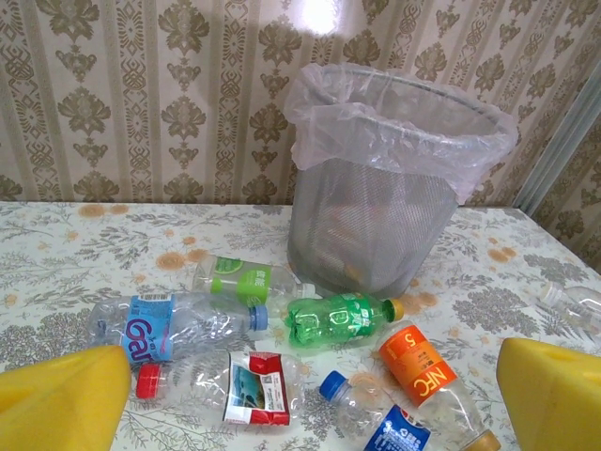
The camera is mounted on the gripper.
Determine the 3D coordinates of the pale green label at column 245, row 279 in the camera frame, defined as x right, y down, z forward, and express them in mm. (-75, 68, 470)
